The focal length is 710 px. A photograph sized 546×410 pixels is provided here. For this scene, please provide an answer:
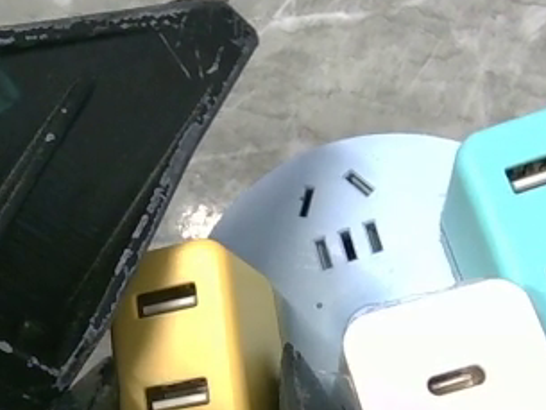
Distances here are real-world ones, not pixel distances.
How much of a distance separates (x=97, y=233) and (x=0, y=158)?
1.9 cm

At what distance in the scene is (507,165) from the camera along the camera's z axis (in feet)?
0.370

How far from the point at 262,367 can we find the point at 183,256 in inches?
1.04

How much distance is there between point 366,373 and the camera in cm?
9.8

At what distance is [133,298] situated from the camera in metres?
0.130

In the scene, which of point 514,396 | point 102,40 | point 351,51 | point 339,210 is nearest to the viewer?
point 514,396

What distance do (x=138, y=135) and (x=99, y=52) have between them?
15 mm

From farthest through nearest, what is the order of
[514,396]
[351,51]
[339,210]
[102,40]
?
[351,51] > [339,210] > [102,40] > [514,396]

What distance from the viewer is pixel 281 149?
0.197 metres

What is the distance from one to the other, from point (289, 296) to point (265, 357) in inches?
1.05

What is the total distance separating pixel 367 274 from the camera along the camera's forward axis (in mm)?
158

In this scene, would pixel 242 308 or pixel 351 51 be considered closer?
pixel 242 308

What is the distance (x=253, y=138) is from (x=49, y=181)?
95 millimetres

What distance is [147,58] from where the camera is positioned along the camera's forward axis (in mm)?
123

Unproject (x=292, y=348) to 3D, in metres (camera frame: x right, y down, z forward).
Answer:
(0.004, 0.031, 0.148)

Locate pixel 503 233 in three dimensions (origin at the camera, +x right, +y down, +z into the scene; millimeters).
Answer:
(35, 5, 110)

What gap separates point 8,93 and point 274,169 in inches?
3.17

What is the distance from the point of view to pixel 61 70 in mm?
115

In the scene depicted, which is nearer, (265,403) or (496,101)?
(265,403)

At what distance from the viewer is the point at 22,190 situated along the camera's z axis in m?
0.108

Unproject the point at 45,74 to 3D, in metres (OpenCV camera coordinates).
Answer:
(-0.037, -0.021, 0.114)

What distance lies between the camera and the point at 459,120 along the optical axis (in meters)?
0.186

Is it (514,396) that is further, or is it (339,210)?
(339,210)
